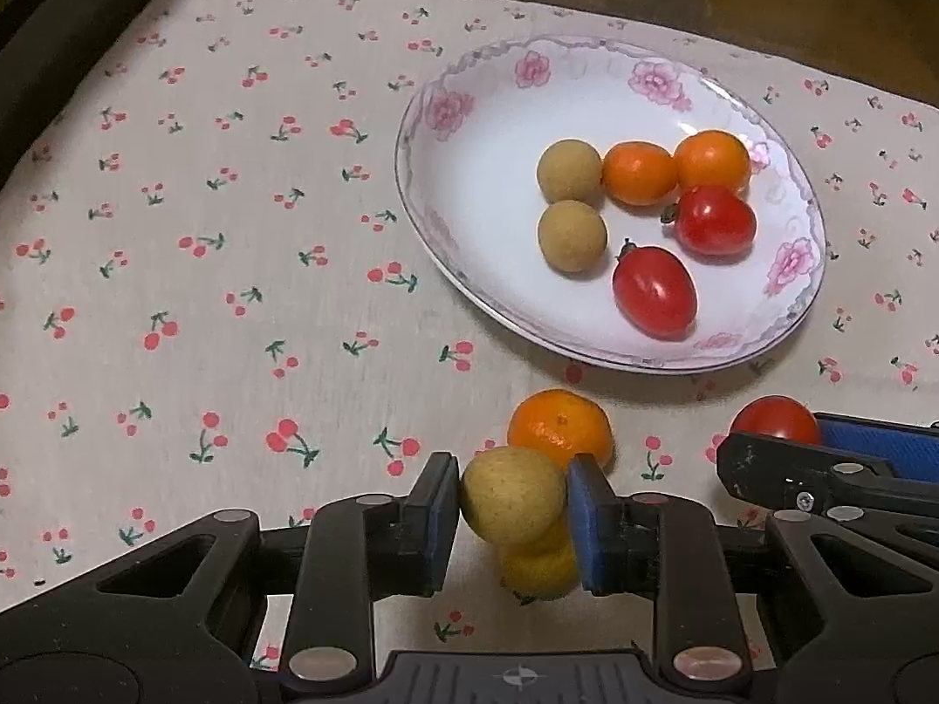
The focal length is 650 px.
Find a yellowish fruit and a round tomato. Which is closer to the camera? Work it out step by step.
Yellowish fruit: pixel (513, 488), depth: about 14.6 cm
Round tomato: pixel (654, 288), depth: about 23.5 cm
Compare the depths: 14.6 < 23.5
Closer to the camera: yellowish fruit
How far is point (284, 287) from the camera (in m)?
0.240
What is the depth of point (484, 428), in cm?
22.7
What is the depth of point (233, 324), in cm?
22.7
